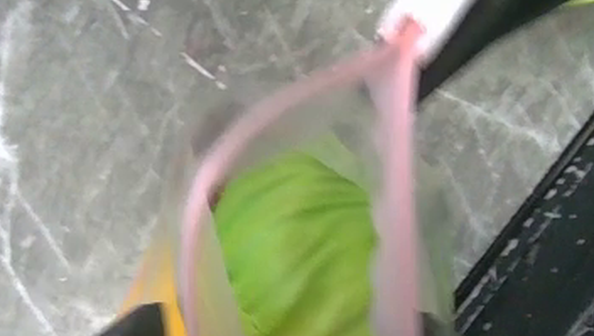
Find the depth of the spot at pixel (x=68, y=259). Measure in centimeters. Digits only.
43.1
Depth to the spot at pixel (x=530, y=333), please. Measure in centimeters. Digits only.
42.8
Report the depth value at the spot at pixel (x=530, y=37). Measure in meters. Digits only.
0.456
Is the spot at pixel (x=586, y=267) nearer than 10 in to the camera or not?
no
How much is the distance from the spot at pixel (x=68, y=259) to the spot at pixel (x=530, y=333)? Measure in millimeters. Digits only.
280
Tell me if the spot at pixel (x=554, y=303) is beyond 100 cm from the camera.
no
